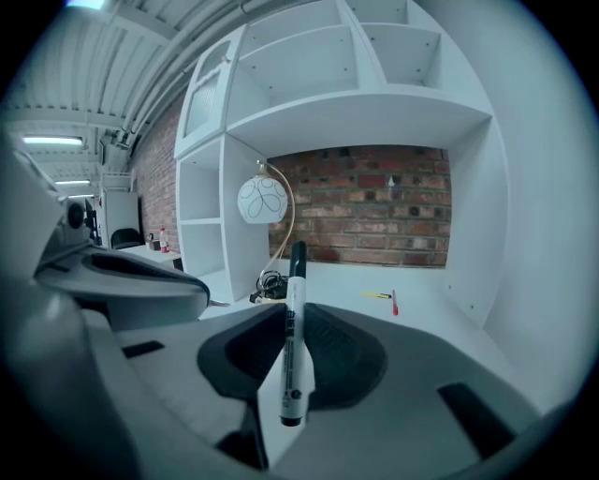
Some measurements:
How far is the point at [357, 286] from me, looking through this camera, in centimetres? 46.8 centimetres.
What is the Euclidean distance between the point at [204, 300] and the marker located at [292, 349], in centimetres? 7.7 centimetres.
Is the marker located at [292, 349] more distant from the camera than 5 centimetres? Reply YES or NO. YES.
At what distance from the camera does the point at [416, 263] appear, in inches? 17.8 inches.
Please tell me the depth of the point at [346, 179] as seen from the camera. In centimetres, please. 51.2 centimetres.
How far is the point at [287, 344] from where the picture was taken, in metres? 0.097 metres.
